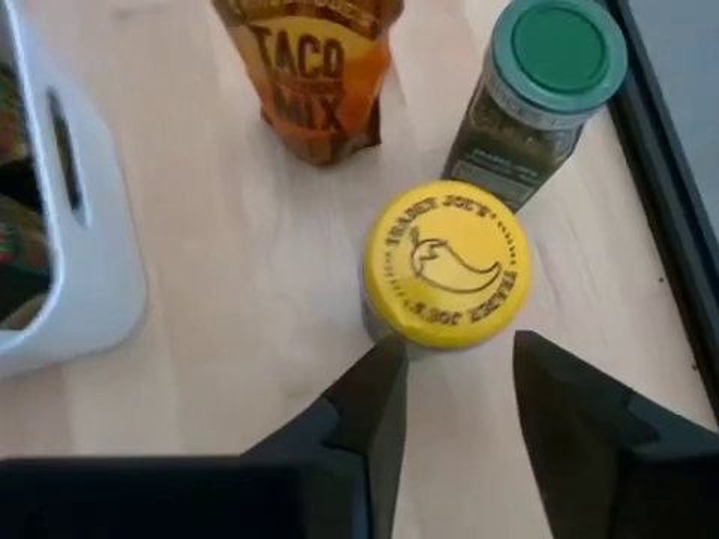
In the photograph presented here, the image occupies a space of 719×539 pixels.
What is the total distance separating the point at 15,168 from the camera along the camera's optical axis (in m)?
0.194

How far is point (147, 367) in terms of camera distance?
23.5cm

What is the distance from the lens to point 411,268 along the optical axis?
0.128 metres

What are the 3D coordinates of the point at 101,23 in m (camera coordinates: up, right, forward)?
(0.130, -0.135, 0.271)

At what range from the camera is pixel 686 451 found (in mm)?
55

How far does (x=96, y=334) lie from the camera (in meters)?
0.200

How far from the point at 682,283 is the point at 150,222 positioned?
0.881ft

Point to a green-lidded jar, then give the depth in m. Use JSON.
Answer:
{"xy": [542, 89], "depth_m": 0.147}

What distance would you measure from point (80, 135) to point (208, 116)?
0.067 meters

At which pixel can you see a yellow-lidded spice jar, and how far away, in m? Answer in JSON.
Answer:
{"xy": [445, 285], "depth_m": 0.129}

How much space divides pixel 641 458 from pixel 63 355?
206mm

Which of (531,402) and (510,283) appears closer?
(531,402)

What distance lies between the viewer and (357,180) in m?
0.252

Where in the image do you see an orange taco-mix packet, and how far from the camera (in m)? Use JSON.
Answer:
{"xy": [304, 77], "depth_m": 0.187}

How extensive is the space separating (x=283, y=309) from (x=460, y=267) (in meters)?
0.128

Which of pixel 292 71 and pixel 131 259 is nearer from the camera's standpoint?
pixel 292 71

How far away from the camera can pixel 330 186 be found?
0.251 meters

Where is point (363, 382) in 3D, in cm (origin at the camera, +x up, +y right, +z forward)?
(-1.9, 0.1, 8.0)

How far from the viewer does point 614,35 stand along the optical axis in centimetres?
14.8
